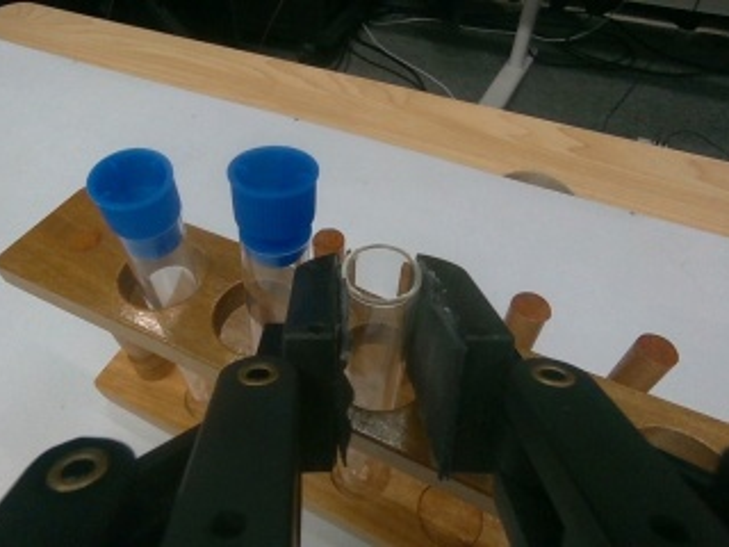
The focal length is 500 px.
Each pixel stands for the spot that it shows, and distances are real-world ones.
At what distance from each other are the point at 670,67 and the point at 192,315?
1891 mm

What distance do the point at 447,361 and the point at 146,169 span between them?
0.068m

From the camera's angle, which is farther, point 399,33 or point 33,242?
point 399,33

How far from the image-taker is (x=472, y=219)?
0.262 m

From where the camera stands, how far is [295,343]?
70 mm

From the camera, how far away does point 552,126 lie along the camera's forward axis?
1.146ft

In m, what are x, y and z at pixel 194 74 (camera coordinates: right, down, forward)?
(-0.138, -0.161, 0.390)

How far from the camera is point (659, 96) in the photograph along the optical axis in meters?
1.489

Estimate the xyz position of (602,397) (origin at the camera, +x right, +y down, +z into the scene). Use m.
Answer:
(0.031, 0.016, 0.067)

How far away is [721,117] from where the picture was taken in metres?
1.432

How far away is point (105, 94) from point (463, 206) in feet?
0.849

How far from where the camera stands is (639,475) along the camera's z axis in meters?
0.053

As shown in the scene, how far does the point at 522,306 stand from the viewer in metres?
0.134

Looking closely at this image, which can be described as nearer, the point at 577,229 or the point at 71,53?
the point at 577,229

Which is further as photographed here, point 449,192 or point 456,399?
point 449,192

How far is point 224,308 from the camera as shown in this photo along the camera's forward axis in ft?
0.396

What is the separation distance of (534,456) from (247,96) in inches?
14.28
